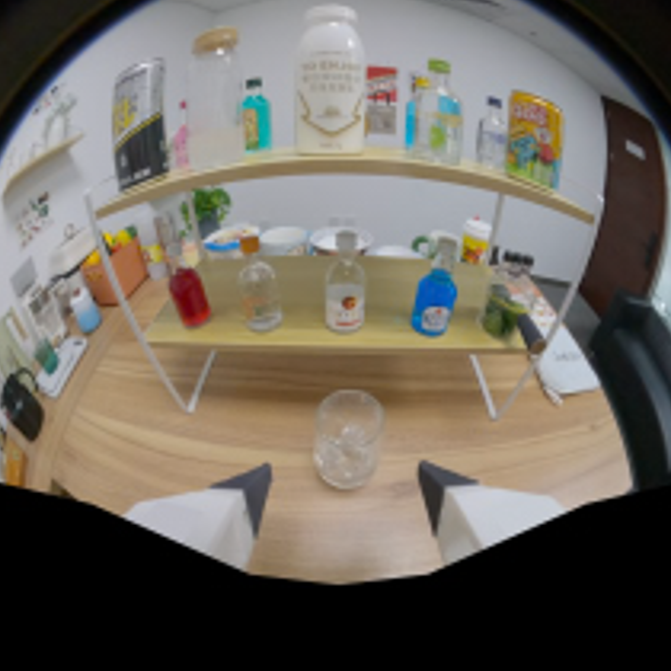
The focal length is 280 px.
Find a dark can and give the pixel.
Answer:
[138,123]

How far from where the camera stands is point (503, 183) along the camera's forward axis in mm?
153

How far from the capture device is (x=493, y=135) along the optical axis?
0.209m

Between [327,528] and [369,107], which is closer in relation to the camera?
[327,528]

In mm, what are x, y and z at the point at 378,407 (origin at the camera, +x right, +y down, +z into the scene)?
(39, 65, 244)

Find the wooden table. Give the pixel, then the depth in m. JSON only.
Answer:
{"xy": [158, 439], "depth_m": 0.344}

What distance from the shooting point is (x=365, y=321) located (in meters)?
0.297

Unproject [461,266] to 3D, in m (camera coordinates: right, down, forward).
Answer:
(0.197, -0.108, 0.397)

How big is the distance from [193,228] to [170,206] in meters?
1.282

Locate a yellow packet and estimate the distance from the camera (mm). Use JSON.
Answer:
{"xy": [535, 138], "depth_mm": 131}

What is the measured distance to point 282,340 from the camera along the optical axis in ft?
0.902

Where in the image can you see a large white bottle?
(330, 81)

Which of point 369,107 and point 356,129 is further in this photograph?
point 369,107

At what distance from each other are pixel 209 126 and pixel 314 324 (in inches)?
8.62

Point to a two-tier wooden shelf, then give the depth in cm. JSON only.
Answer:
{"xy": [388, 337], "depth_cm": 27.8}

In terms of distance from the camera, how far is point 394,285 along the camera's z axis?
349mm

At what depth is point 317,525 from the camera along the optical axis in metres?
0.271

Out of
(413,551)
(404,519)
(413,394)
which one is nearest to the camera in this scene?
(413,551)

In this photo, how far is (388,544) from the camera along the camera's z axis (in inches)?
9.81

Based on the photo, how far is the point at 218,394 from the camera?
414 millimetres

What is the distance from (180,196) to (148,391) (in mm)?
1462

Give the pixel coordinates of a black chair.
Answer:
(650, 375)

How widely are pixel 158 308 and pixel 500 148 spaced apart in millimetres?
748
